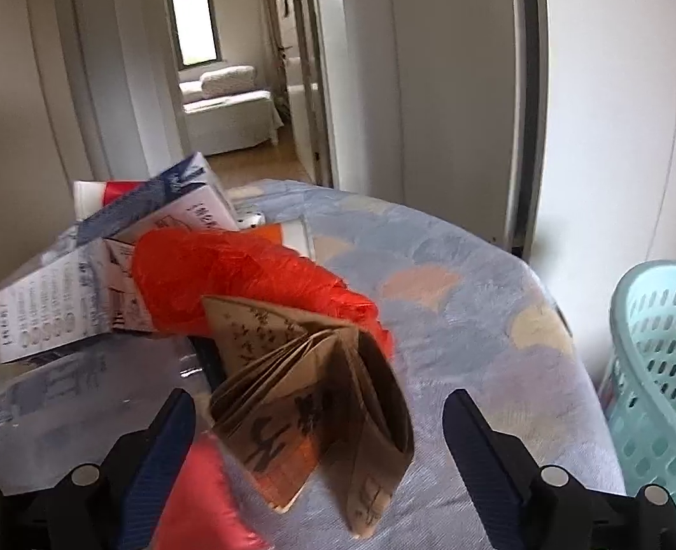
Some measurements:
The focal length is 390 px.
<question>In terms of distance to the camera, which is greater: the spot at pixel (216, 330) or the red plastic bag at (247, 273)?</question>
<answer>red plastic bag at (247, 273)</answer>
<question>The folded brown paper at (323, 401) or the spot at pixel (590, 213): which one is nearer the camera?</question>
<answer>folded brown paper at (323, 401)</answer>
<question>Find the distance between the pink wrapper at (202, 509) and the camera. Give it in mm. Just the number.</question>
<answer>130</answer>
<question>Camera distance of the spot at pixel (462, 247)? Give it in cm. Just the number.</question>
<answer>29.6</answer>
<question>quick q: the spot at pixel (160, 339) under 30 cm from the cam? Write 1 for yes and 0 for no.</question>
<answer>1</answer>
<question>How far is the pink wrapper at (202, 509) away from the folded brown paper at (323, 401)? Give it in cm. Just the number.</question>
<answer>7.4</answer>
